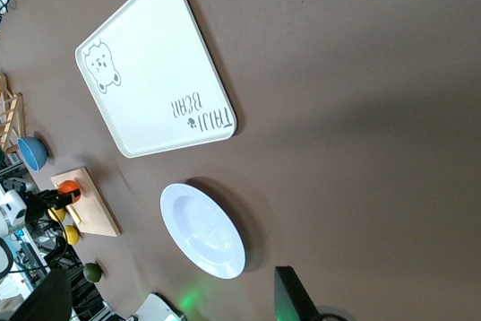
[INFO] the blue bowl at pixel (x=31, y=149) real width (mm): 118
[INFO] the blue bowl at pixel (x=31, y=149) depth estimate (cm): 118.0
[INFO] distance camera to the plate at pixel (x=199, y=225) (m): 0.720
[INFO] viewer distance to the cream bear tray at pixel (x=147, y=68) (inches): 24.5
